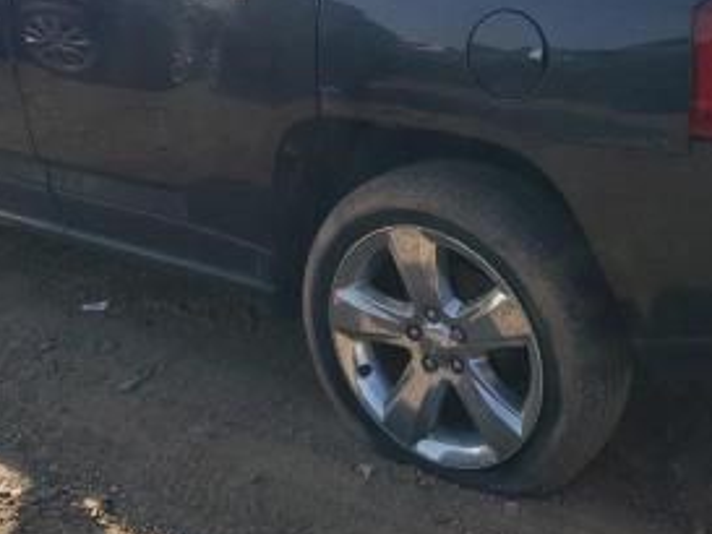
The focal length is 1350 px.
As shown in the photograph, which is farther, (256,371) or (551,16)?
(256,371)

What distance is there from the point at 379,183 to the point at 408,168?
0.07 m

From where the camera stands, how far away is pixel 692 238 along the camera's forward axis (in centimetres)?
258

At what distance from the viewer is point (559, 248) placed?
9.16ft

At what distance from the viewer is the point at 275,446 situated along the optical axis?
3414 millimetres

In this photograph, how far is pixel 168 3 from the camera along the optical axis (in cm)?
315

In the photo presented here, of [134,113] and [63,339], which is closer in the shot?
[134,113]

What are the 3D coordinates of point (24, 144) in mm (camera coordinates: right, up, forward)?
(-906, 337, 3707)

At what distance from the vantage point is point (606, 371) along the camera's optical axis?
2.87m

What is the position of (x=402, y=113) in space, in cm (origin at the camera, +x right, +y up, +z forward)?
(10, 33, 284)

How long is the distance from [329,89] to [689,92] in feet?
2.72

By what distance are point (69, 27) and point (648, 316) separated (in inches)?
64.0

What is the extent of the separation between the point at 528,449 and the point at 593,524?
22cm

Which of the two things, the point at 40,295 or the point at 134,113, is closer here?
the point at 134,113

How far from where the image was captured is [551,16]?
8.40 feet

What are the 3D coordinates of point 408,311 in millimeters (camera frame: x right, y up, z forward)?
(119, -99, 3086)

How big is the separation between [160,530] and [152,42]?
1.14 m

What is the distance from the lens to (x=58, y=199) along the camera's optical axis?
12.3ft

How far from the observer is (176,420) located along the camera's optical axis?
356 centimetres

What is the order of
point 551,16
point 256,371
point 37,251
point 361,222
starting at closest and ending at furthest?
1. point 551,16
2. point 361,222
3. point 256,371
4. point 37,251

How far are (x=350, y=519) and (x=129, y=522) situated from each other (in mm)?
514

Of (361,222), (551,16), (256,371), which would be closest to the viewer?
(551,16)

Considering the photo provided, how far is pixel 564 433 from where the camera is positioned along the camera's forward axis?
9.59 feet
